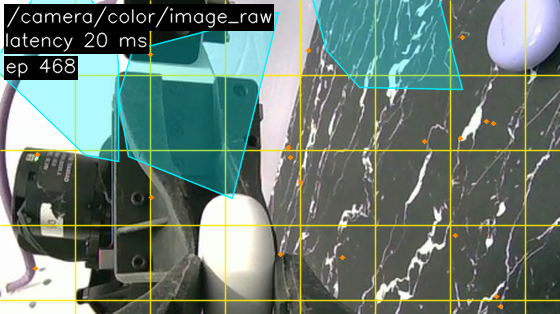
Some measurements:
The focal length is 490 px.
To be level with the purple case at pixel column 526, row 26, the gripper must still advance 170 mm.
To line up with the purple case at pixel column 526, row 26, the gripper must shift right.
